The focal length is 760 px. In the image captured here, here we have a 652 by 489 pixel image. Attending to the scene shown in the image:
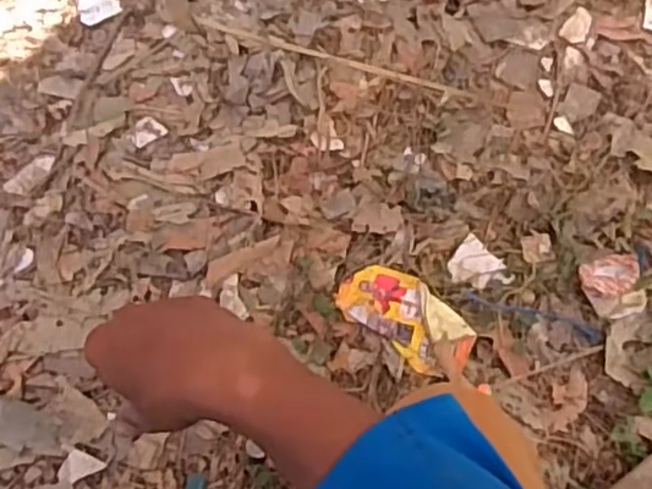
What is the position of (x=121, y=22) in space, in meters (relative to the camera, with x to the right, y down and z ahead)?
(-0.322, -0.350, 1.187)

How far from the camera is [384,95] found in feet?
3.693

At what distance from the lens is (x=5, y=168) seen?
1067 mm

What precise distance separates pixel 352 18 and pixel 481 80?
224mm

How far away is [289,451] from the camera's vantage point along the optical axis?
1.277 ft

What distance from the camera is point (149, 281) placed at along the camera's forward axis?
3.286ft

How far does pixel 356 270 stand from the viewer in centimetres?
101.1

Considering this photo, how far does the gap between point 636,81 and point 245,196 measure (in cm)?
60.1

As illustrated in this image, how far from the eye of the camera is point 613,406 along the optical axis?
36.54 inches

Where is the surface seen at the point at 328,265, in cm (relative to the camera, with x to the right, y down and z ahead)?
(0.3, 2.9, 101.8)

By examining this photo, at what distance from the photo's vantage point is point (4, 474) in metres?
0.897

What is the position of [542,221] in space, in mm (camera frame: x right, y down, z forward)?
(295, -31, 1044)

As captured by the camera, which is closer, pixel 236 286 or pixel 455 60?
pixel 236 286

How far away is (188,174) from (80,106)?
200 millimetres

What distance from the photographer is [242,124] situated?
110.5cm

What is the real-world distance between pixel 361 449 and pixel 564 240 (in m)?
0.717

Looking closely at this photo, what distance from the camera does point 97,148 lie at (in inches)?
42.38

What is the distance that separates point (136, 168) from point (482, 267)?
500 millimetres

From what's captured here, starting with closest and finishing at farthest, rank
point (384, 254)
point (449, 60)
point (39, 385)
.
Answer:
point (39, 385) → point (384, 254) → point (449, 60)

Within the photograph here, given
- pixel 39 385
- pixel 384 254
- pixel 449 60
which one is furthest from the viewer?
pixel 449 60

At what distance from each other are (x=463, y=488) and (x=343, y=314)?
0.615 m

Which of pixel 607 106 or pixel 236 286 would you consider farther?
pixel 607 106

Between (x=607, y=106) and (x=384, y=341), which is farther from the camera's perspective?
(x=607, y=106)
